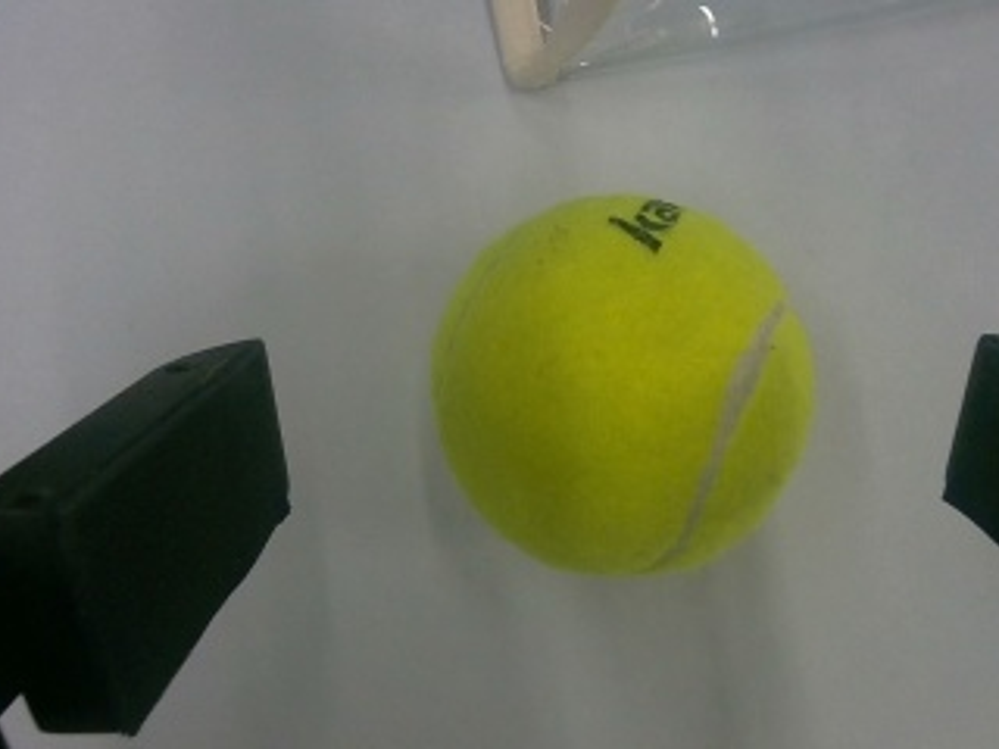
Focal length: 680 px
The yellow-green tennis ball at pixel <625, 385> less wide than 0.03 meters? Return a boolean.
False
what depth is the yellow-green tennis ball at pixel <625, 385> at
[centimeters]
Maybe 9.3 centimeters.
